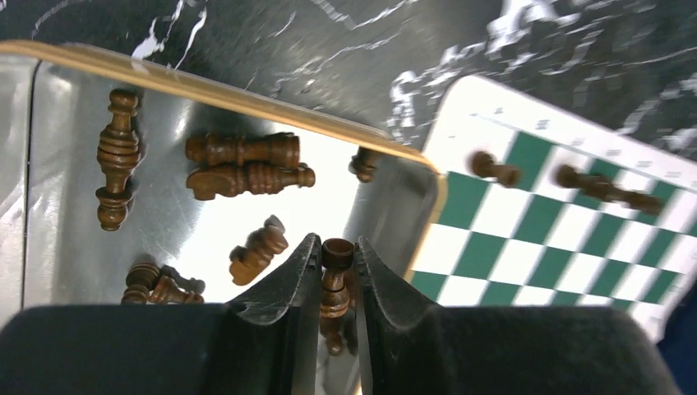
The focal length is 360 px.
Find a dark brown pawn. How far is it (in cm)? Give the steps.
Location: (214, 150)
Endpoints: (186, 146), (299, 151)
Size in the image = √((299 - 186)² + (151 - 146)²) = 113 px
Actual size ≈ 5.3 cm
Distance = focal length · actual size / size in the image = 360 · 5.3 / 113 = 16.9 cm
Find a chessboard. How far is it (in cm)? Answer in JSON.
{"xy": [531, 244], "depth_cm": 27.0}
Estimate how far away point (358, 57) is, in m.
0.187
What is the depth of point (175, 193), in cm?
18.6
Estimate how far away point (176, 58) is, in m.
0.165
